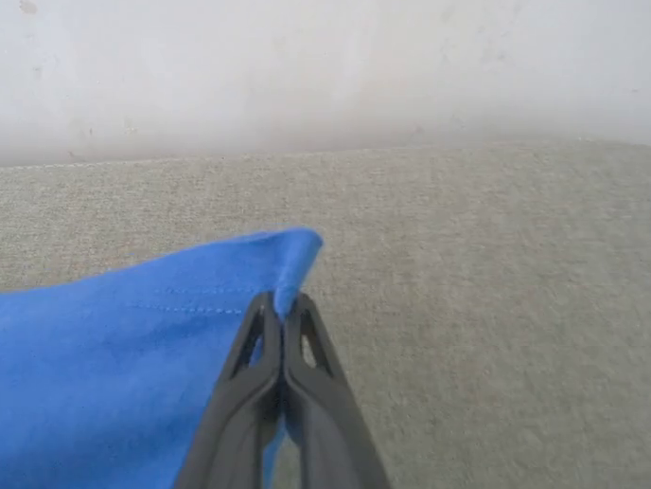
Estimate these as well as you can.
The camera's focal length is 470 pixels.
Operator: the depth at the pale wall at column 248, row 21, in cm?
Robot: 29.0 cm or so.
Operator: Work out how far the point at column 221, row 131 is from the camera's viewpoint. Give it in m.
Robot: Looks like 0.367 m.
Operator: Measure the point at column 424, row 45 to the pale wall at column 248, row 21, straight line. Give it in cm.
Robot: Straight line: 11.7 cm.
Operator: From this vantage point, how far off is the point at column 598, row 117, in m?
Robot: I'd estimate 0.382 m.
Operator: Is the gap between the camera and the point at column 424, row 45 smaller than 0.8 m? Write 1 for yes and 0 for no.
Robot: 1
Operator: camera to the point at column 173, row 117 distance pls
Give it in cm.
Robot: Around 35.0 cm.
